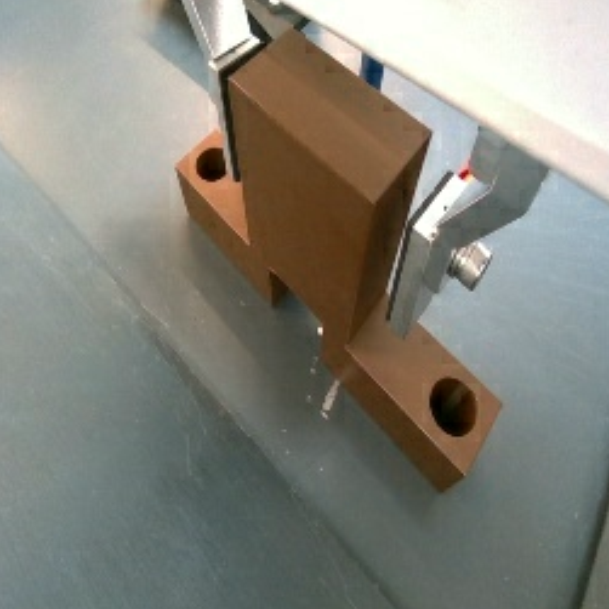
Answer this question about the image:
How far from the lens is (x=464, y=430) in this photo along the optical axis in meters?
0.160

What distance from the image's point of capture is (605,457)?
0.586ft

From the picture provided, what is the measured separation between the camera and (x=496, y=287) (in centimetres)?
21.3

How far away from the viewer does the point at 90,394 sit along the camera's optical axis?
0.144 m

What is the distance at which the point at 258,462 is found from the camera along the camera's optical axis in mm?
161

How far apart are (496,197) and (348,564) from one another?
11.6 centimetres

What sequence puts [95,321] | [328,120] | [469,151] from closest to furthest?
1. [328,120]
2. [95,321]
3. [469,151]

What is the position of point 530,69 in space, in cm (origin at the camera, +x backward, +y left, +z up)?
(-6.2, -3.7, 2.9)

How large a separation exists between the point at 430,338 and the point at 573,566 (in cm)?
9.4

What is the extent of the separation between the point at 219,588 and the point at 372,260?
0.094m

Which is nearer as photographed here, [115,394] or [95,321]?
[115,394]

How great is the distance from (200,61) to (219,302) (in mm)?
161

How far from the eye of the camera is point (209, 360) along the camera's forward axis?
0.196 metres

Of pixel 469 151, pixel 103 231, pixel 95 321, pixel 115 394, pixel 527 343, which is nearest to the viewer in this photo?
pixel 115 394

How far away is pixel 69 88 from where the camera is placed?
0.274 m

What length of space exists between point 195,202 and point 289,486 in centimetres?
12.4

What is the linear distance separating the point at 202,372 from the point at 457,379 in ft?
0.399

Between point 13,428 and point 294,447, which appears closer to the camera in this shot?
point 13,428

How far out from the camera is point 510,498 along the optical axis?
172 mm

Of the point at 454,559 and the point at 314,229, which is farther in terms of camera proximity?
the point at 454,559

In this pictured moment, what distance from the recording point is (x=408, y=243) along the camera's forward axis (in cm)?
11.5

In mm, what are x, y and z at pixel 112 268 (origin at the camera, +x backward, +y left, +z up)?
(-216, 111, 16)

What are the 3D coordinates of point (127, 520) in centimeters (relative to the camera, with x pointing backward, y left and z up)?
(-11.9, 5.6, -5.2)
